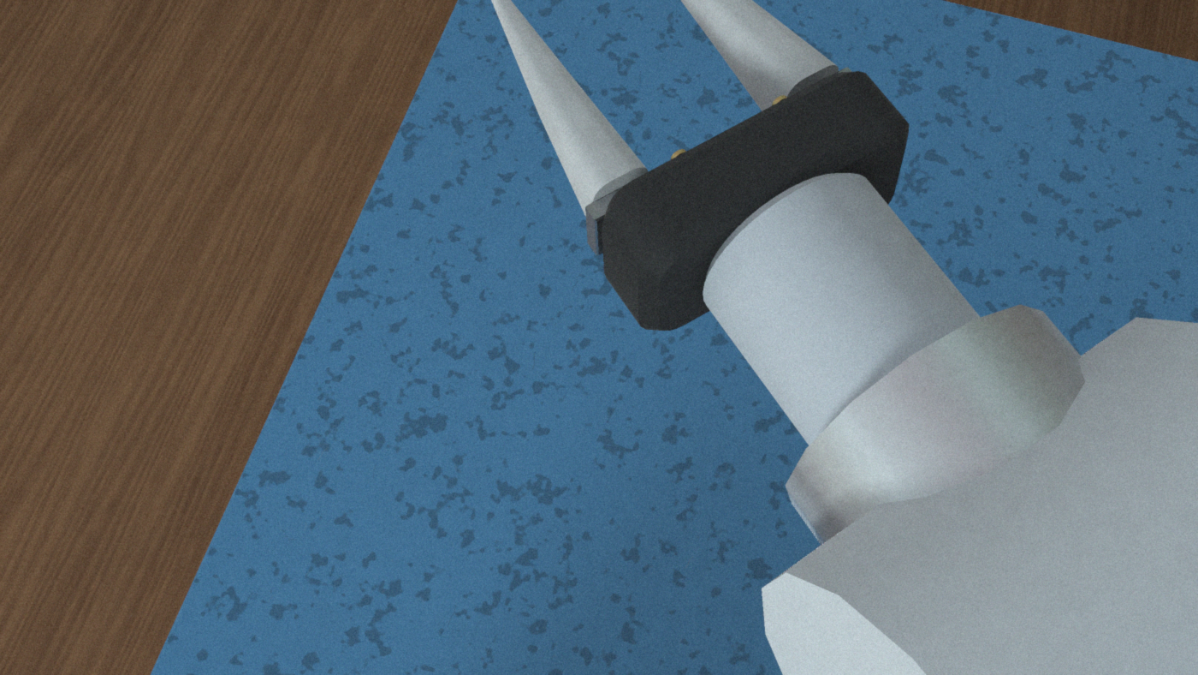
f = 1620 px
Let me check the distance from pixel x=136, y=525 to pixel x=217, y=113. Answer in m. The estimated distance from pixel x=217, y=113 to pixel x=136, y=525 is 0.48 metres.
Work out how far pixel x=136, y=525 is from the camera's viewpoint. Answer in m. The camera is separated from pixel x=136, y=525 by 1.51 metres.
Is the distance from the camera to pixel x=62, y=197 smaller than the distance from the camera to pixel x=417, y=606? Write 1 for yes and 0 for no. 0
